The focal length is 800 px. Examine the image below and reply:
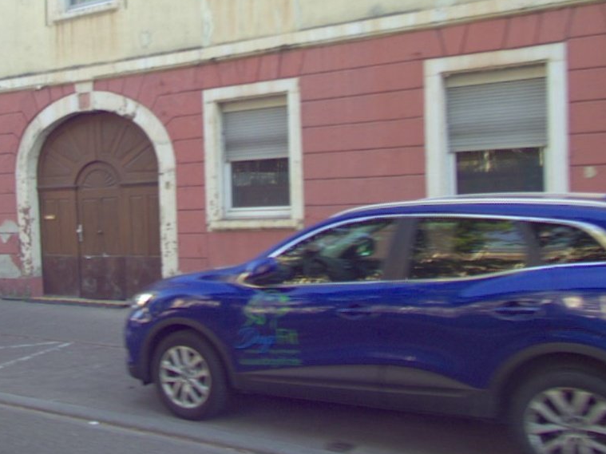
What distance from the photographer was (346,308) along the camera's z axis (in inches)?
214

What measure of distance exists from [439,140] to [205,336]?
474 centimetres

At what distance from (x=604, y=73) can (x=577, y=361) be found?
486 cm

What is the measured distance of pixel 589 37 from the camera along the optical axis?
9.14 metres

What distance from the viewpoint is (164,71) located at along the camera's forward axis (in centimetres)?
1119

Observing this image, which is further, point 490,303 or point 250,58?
point 250,58

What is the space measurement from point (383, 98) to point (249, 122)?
1.93 metres

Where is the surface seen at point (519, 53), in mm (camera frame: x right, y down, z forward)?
(2255, -1829, 9439)

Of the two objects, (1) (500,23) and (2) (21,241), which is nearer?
(1) (500,23)

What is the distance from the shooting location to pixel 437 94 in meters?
9.78

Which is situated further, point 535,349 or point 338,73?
point 338,73

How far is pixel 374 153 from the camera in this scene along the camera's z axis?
10094mm

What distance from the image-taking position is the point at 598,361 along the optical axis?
4.90 metres

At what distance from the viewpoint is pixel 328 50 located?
10.3 metres

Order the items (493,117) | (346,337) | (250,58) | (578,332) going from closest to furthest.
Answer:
(578,332)
(346,337)
(493,117)
(250,58)

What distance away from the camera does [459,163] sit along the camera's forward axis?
9977 millimetres

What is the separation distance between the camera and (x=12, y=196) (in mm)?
12563

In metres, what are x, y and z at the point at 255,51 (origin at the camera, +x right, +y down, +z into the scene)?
(-0.65, -2.25, 10.60)

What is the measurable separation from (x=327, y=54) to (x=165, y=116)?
250cm

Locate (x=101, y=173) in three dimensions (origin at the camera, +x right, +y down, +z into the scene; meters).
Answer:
(-3.11, -0.82, 12.07)

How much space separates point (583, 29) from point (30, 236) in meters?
8.24

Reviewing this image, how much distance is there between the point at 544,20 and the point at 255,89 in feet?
11.2

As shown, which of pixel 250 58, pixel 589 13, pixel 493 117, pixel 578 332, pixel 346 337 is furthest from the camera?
pixel 250 58
